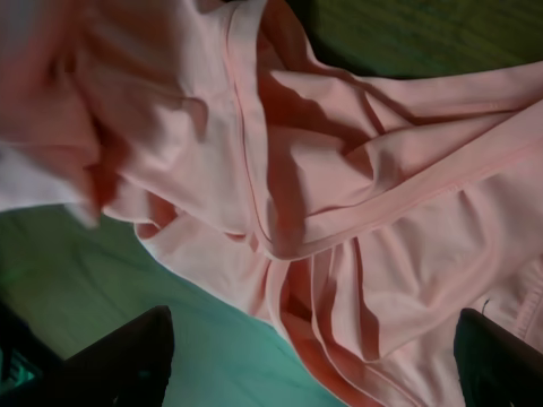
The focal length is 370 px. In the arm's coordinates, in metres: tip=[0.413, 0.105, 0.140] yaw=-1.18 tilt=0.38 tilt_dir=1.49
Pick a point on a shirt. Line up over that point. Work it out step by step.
Shirt: pixel (410, 226)
Going straight down, the gripper lands at: (389, 209)
Gap right in the image ≈ 0.010 m
Gap up in the image ≈ -0.014 m
Image right, in the arm's axes = (cos(yaw), sin(yaw)) = (cos(-1.18), sin(-1.18)) = (0.381, -0.925)
Image up, in the arm's axes = (-sin(yaw), cos(yaw)) = (0.925, 0.381)
Move = gap right * image right + gap up * image up = 0.010 * (0.381, -0.925) + (-0.014) * (0.925, 0.381) = (-0.009, -0.015) m
New position = tip + move = (0.413, 0.105) + (-0.009, -0.015) = (0.404, 0.090) m
Length of the move = sqrt((-0.009)^2 + (-0.015)^2) = 0.017 m
Lined up to begin with (within 0.02 m)? 0.017 < 0.02, so yes
